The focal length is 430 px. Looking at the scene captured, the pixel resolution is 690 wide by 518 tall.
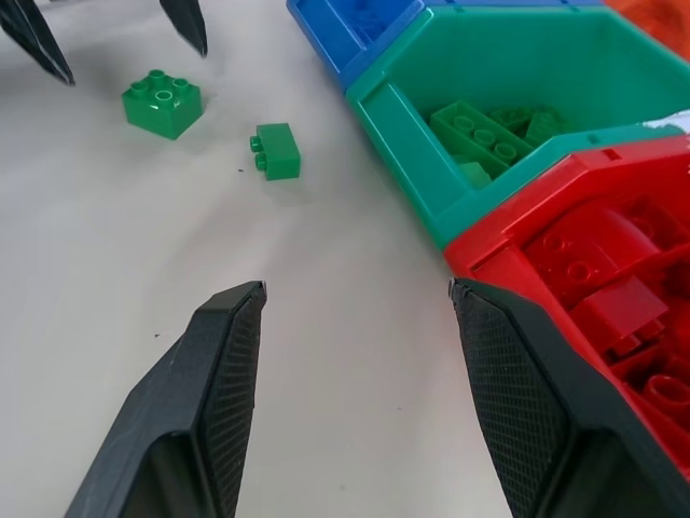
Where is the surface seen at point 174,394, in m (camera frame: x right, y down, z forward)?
(-0.024, 0.020, 0.062)

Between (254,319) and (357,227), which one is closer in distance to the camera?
(254,319)

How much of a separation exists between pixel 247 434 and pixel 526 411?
0.05m

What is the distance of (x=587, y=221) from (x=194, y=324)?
0.515ft

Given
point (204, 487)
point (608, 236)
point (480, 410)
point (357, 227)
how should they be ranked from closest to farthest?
point (204, 487), point (480, 410), point (608, 236), point (357, 227)

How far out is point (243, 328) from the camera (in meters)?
0.08

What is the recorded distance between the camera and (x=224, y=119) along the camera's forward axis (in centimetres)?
26.9

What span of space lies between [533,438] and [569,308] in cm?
11.3

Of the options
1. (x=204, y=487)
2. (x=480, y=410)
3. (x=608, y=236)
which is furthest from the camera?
(x=608, y=236)

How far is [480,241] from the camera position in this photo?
17.2 centimetres

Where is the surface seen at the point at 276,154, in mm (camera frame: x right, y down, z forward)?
(-34, -56, 232)

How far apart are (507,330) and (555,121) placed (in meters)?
0.26

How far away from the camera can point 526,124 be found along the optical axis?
0.931 feet

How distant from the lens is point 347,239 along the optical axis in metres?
0.22

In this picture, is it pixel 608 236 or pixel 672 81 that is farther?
pixel 672 81

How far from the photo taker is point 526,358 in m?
0.07

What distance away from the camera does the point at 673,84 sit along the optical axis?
23.8 cm

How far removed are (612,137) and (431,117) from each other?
0.10 m

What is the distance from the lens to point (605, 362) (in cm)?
15.3

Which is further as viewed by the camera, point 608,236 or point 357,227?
point 357,227

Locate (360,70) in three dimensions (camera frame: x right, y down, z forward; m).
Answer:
(0.012, -0.105, 0.240)

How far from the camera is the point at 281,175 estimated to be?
0.787ft

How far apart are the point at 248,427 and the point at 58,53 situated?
0.22 m
